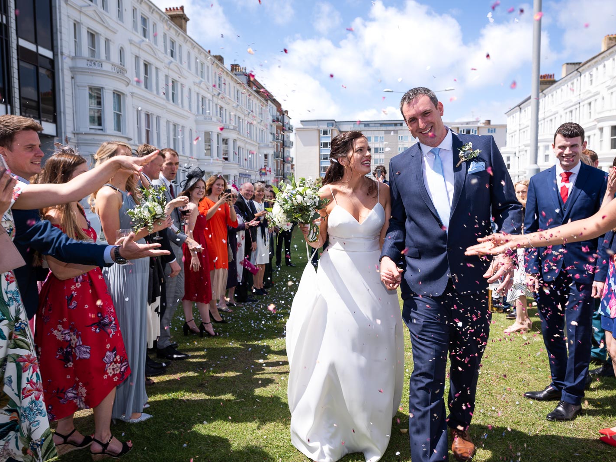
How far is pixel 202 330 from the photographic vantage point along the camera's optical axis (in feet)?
22.6

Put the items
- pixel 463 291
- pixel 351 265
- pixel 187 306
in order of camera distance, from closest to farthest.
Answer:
pixel 463 291
pixel 351 265
pixel 187 306

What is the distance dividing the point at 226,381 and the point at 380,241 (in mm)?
2547

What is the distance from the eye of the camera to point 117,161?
107 inches

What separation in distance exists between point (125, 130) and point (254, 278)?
63.1 feet

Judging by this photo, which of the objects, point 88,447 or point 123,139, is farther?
point 123,139

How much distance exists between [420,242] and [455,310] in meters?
0.56

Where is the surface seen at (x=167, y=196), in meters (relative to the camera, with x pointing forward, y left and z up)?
(5.88, 1.85, 0.45)

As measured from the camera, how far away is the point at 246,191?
33.7 ft

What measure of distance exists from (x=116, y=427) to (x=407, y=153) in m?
3.49

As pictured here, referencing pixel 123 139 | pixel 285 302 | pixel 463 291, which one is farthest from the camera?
pixel 123 139

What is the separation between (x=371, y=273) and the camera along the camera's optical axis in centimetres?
376

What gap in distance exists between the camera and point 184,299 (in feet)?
22.5

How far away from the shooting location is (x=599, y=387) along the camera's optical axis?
477 centimetres

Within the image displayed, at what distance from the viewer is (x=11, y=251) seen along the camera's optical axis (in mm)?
2366

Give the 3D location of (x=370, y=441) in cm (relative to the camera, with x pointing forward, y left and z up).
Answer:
(351, -50, -168)

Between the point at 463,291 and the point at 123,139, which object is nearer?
the point at 463,291

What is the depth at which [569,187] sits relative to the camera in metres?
4.31

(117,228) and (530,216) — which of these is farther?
(530,216)

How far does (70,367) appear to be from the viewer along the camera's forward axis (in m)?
3.28

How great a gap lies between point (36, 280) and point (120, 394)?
4.59 ft

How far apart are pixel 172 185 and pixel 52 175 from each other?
2971 millimetres

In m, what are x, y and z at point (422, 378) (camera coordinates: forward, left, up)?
(3.10, -0.81, -1.04)
